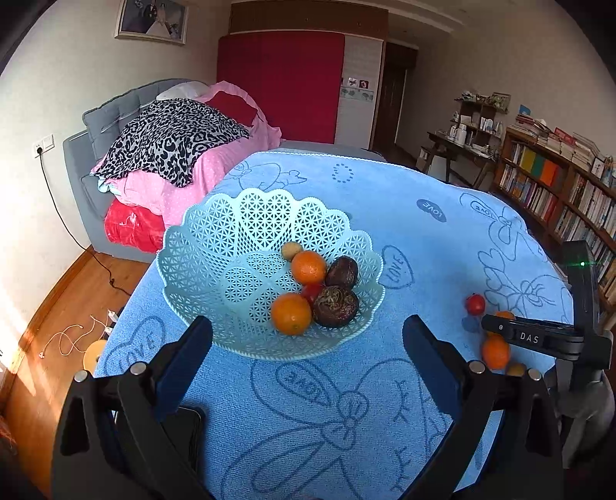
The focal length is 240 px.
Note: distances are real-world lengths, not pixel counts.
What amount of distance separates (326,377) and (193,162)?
3.396ft

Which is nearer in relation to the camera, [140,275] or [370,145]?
[140,275]

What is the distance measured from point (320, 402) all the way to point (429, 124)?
4353 millimetres

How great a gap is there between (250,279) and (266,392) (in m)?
0.122

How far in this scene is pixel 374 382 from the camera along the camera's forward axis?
0.577 feet

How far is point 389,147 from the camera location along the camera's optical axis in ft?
14.563

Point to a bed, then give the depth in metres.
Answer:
(173, 154), 0.893 metres

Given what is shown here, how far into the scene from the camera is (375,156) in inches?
86.40

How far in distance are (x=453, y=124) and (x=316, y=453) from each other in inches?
134.22

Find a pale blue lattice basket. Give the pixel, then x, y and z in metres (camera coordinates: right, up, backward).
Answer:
(270,200), at (-0.045, 0.065, -0.295)

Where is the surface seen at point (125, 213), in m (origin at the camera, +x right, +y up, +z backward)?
(-1.034, 0.220, -1.062)

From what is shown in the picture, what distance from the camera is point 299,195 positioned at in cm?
41.1

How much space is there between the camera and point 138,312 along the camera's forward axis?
0.191 m

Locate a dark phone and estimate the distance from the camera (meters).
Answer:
(185,431), 0.114 meters

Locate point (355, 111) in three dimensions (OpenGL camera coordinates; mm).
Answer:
(740, 2106, -3049)

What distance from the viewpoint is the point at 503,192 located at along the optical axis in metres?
1.493

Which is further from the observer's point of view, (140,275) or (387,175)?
(140,275)

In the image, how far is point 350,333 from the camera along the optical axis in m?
0.171

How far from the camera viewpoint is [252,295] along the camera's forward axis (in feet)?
0.768

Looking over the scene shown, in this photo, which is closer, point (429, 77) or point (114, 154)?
point (114, 154)
